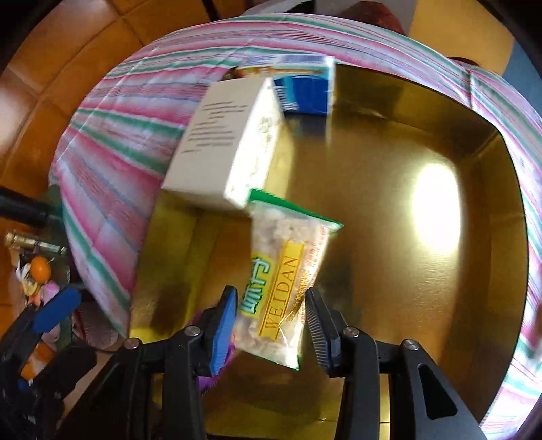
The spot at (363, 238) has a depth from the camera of 5.4 inches.
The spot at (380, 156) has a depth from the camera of 5.7 inches.
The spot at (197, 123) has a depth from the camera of 4.6 inches.
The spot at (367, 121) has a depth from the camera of 6.0 inches.
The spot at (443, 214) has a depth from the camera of 5.0 inches.
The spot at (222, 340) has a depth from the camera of 3.1 inches.
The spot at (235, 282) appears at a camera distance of 5.8 inches.
